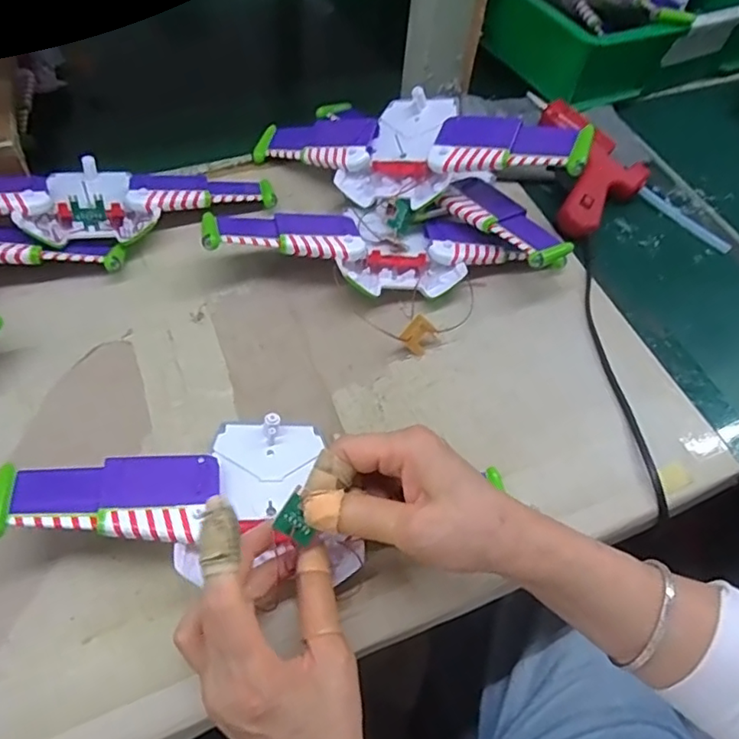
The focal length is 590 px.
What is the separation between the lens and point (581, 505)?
1.285 feet

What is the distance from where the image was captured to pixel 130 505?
1.062 feet

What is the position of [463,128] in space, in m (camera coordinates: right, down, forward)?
(0.075, -0.194, 0.476)

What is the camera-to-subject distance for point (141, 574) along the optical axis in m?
0.344

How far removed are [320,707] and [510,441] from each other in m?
0.220

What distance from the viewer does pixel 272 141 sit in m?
0.553

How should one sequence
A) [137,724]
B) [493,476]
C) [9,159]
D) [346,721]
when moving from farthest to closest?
[9,159]
[493,476]
[137,724]
[346,721]

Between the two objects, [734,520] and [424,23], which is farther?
[734,520]

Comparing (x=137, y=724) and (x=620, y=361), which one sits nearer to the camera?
(x=137, y=724)

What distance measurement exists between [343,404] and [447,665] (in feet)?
1.121

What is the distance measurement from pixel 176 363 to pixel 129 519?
13.9 cm

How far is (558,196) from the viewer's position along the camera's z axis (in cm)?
56.5

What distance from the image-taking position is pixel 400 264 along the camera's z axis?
0.473 metres

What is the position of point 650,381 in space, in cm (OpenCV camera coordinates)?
(21.4, 0.9, 45.1)

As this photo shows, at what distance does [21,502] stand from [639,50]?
681mm

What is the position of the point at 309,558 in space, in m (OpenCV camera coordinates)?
(-0.032, 0.101, 0.318)

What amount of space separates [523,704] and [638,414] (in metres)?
0.251

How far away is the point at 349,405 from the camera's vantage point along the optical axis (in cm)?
42.1

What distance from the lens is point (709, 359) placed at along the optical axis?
0.467 metres

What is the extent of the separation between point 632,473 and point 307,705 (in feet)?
0.864

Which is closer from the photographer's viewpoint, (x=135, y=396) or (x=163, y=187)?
(x=135, y=396)

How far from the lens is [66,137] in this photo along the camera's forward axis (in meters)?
0.636

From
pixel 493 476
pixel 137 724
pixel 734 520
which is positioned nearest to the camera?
pixel 137 724
